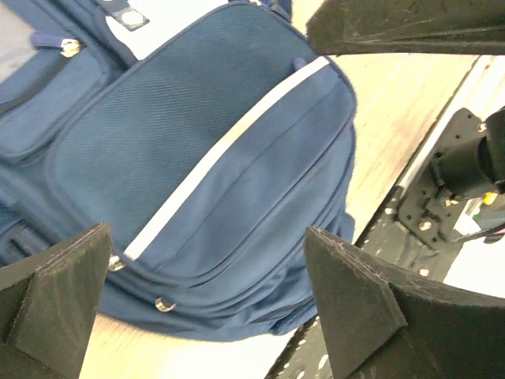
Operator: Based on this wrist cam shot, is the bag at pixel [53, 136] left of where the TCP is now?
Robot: yes
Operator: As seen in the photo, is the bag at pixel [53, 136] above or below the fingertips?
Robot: above
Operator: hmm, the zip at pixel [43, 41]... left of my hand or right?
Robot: left
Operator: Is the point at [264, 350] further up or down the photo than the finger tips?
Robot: down
